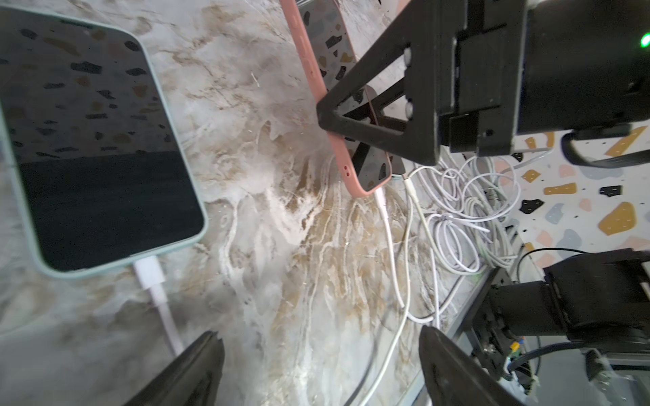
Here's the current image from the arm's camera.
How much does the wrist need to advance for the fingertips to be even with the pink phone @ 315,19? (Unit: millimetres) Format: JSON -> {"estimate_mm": 138}
